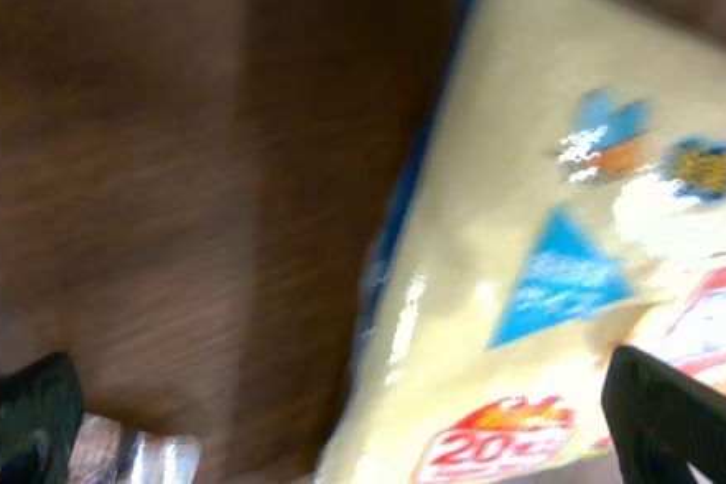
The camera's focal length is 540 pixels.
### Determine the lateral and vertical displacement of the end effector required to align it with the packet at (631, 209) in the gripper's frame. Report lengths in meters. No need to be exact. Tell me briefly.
0.07 m to the right and 0.01 m up.

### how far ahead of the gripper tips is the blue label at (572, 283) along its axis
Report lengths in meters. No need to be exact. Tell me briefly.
0.04 m ahead.

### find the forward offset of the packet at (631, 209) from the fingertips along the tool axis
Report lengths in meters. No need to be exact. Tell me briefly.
Approximately 0.04 m.

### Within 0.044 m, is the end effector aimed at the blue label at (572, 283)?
No.

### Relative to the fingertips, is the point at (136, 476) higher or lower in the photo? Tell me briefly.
In the photo, the point at (136, 476) appears lower than the fingertips.

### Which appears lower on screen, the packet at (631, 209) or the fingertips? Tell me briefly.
In the picture, the fingertips appear lower than the packet at (631, 209).

